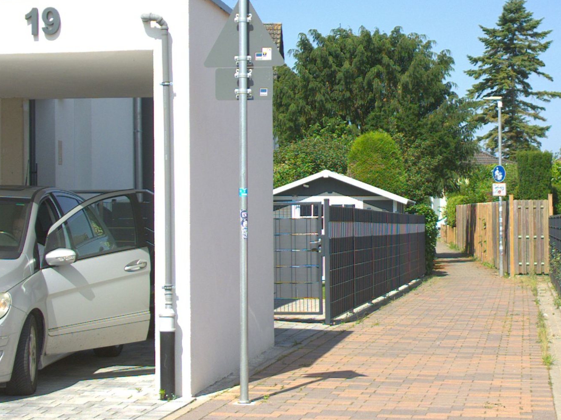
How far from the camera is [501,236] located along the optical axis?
138 feet

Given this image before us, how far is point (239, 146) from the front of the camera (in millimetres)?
12350

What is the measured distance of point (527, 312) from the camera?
72.2 feet

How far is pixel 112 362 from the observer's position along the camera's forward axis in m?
13.2

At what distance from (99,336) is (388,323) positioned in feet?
25.2

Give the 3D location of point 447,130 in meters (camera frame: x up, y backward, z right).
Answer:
(2.31, -42.16, 4.86)

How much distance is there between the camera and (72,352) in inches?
449

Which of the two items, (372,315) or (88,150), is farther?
(372,315)

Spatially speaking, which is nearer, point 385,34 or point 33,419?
point 33,419

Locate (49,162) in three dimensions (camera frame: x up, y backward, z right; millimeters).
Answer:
(544, -16823, -2658)

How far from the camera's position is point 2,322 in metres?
10.4

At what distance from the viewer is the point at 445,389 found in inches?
458

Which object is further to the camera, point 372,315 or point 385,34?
point 385,34

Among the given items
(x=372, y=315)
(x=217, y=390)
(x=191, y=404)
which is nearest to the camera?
(x=191, y=404)

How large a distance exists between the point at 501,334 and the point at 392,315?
295 centimetres

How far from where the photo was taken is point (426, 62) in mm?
45424

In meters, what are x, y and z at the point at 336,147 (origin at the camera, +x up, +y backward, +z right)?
(1.70, -39.68, 1.52)

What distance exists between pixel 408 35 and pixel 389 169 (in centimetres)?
1133

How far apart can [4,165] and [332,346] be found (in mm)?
3911

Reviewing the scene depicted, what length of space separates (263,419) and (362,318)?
9.71 meters

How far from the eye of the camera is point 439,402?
1073 centimetres

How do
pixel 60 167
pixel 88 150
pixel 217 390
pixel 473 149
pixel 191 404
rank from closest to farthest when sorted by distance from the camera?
pixel 191 404, pixel 217 390, pixel 60 167, pixel 88 150, pixel 473 149

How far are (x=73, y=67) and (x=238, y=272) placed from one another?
7.19ft
